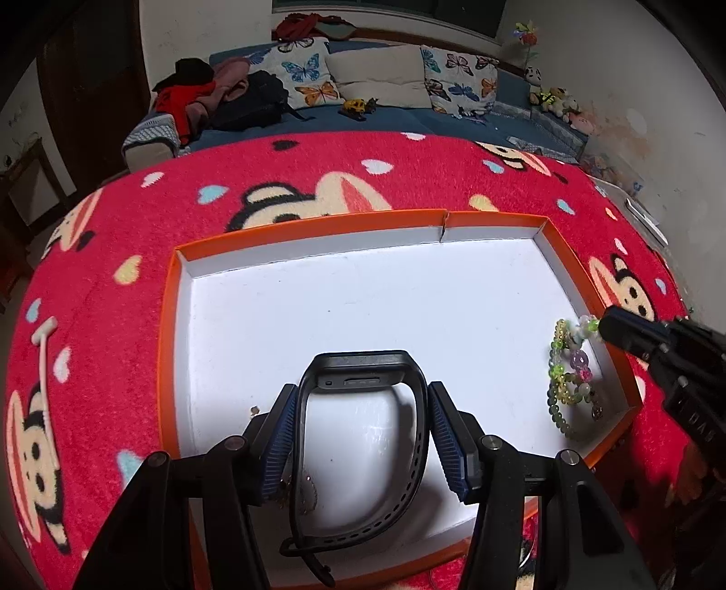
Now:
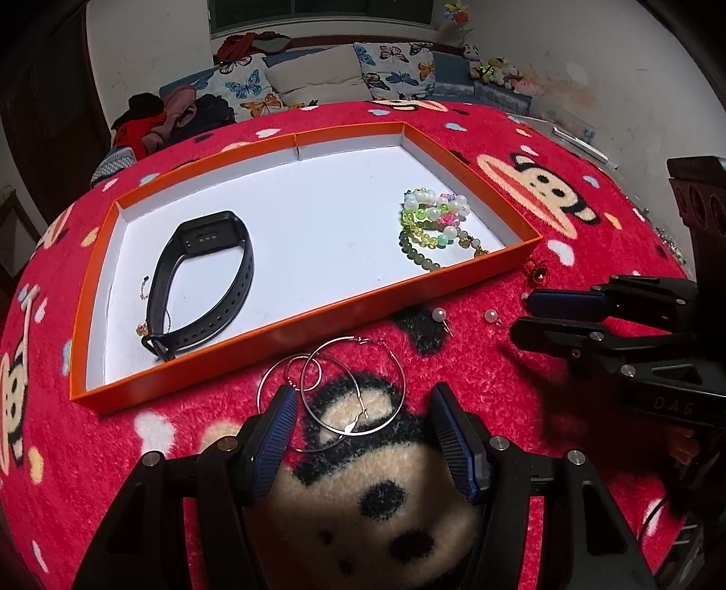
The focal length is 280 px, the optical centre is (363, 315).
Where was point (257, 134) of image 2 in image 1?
[364, 165]
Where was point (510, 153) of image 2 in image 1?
[611, 254]
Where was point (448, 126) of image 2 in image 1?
[560, 205]
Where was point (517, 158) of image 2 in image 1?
[616, 261]
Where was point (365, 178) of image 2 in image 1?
[514, 295]
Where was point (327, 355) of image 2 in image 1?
hidden
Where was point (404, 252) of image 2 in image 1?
[550, 413]
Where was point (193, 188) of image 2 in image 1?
[300, 252]
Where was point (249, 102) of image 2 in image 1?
[305, 87]
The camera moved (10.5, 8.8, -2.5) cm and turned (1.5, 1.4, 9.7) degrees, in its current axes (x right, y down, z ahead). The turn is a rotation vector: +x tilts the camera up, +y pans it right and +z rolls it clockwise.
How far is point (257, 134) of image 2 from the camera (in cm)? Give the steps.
Same point in image 1: (364, 165)
Lens distortion: too large to triangulate
Depth ≈ 28.4 cm
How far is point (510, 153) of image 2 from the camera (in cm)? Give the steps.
Same point in image 1: (611, 254)
Lens distortion: too large to triangulate
Depth ≈ 28.9 cm
